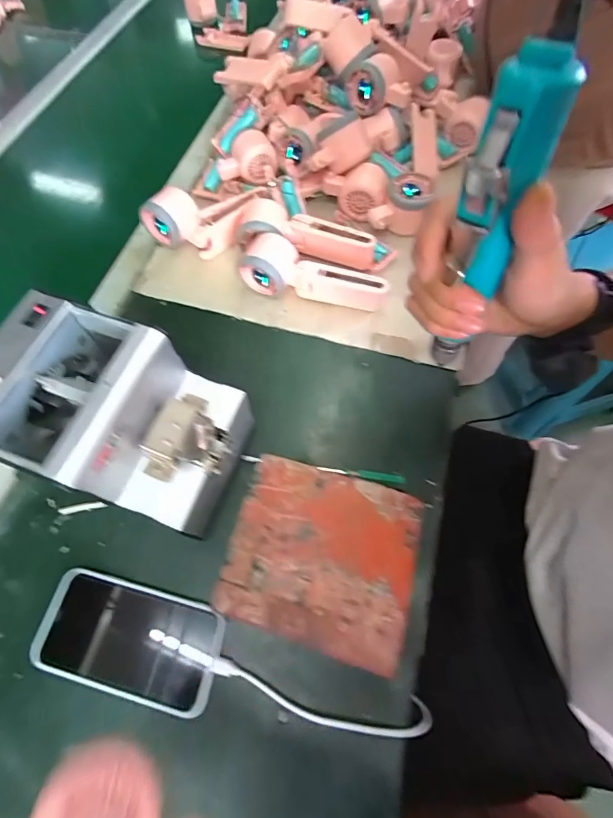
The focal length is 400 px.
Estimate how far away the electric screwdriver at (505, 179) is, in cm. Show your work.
Edge pixels: (565, 40), (465, 285)
True span across the view ≈ 14.6 cm
Span in the image = √((565 − 465)² + (285 − 40)²) = 265 px
Distance = focal length × true span ÷ span in the image = 400 × 14.6 ÷ 265 = 22.0 cm
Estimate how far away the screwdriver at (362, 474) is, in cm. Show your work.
Edge pixels: (241, 460), (405, 481)
True span across the view ≈ 15.9 cm
Span in the image = √((405 − 241)² + (481 − 460)²) = 165 px
Distance = focal length × true span ÷ span in the image = 400 × 15.9 ÷ 165 = 38.5 cm
